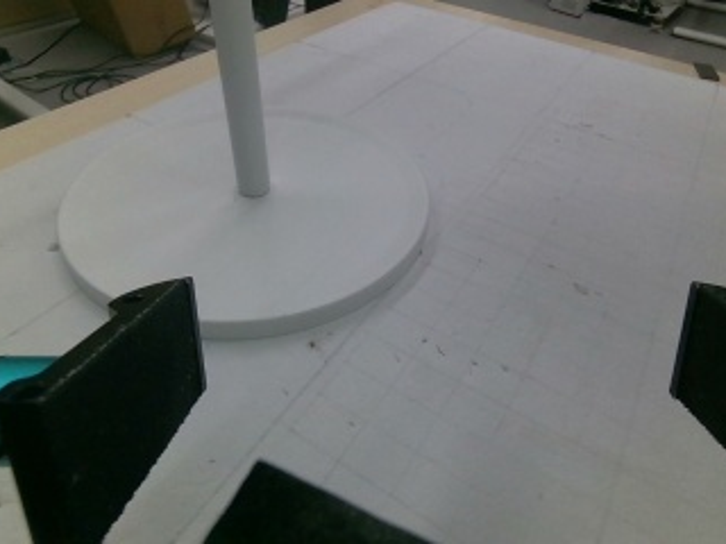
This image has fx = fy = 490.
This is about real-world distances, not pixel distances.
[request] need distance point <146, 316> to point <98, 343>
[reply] 10 millimeters
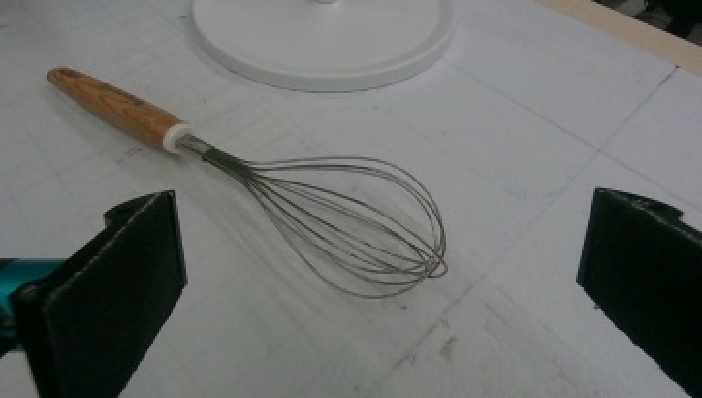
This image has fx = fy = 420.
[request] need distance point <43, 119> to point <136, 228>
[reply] 243 millimeters
